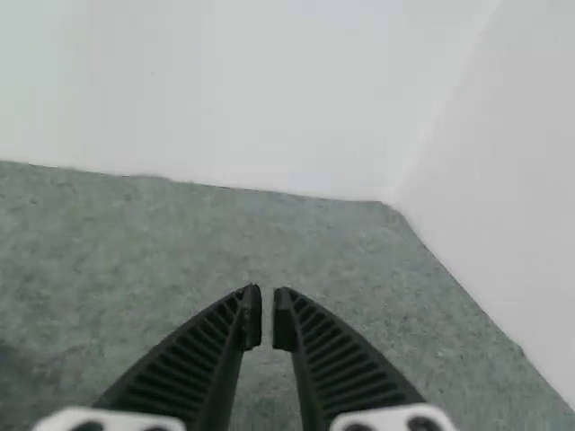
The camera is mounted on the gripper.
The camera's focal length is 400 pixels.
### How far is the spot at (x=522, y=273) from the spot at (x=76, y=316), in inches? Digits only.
19.1

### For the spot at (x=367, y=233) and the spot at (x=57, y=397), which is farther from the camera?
spot at (x=367, y=233)

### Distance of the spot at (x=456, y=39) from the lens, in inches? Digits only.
22.9

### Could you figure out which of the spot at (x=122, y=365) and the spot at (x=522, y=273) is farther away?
spot at (x=522, y=273)

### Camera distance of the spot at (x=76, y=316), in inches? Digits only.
12.6

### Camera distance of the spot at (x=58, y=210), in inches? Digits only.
16.2

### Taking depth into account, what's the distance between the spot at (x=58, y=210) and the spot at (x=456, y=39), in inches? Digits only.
21.9

